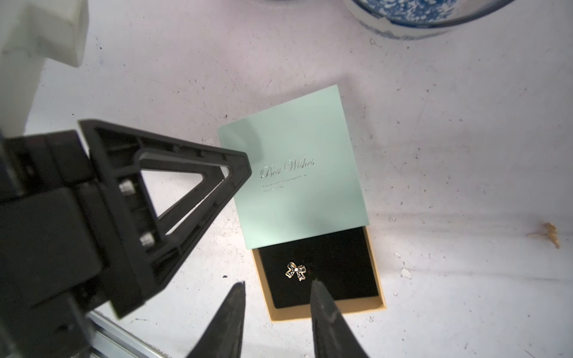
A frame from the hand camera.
Along the camera's viewing axis, the spot at pixel (x=244, y=344) is 19.8 cm out.
From where the picture was taken, the spot at pixel (x=313, y=150) is about 14.2 cm away.
From the spot at pixel (x=113, y=36) to the spot at pixel (x=313, y=150) it is 24.9 cm.
Measured from the camera, the closer of the spot at pixel (x=494, y=177) and the spot at pixel (x=135, y=238) is the spot at pixel (x=135, y=238).
